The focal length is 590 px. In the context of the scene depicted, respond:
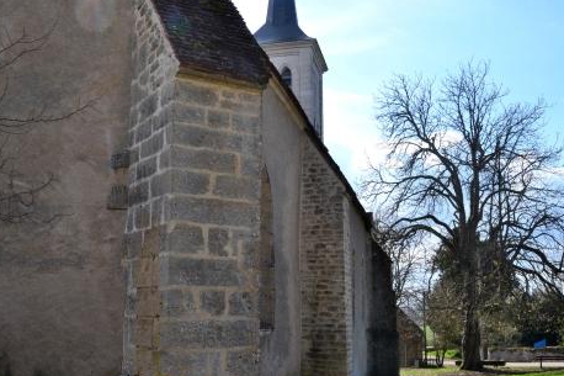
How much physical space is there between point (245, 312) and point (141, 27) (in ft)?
11.4

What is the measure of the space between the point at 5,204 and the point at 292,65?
2051cm

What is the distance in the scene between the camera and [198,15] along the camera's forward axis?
653 cm

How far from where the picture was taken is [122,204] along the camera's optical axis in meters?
6.57

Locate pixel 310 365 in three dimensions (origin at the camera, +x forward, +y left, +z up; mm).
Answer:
(11644, -572, -3510)

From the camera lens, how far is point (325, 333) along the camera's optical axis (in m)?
11.7

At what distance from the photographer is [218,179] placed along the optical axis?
5698 millimetres

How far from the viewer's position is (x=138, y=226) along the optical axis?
605 centimetres

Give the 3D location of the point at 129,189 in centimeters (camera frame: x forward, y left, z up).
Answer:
(646, 166, -1)

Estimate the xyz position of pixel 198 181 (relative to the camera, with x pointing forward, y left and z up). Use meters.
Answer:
(5.60, 0.79, 0.06)

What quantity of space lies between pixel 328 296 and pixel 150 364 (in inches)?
271

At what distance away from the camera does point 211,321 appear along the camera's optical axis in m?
5.36

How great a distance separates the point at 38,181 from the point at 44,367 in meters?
2.11

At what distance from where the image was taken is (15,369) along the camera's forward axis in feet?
21.5

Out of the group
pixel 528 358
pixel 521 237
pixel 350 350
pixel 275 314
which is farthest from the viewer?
pixel 528 358

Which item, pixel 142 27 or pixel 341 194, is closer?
pixel 142 27

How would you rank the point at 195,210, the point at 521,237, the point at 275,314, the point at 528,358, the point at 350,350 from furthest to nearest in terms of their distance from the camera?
the point at 528,358
the point at 521,237
the point at 350,350
the point at 275,314
the point at 195,210

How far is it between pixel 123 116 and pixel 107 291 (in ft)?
6.56

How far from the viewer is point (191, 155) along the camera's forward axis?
561 centimetres

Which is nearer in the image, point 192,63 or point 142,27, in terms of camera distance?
point 192,63

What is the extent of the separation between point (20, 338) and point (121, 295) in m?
1.29

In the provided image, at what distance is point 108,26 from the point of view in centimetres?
707

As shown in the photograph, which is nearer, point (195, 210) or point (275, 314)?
point (195, 210)
